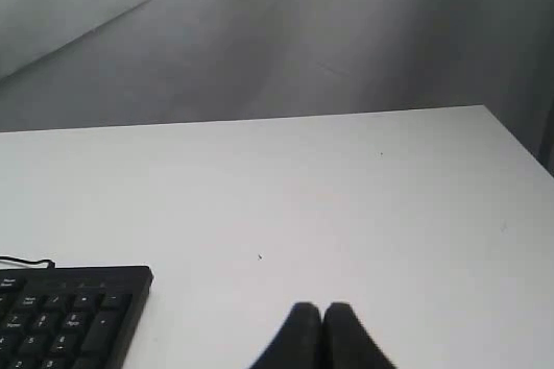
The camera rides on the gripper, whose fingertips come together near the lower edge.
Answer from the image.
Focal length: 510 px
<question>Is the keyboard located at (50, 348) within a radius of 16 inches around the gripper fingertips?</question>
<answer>Yes</answer>
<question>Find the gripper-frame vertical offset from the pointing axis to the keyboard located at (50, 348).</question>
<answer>Down 4.6 inches</answer>
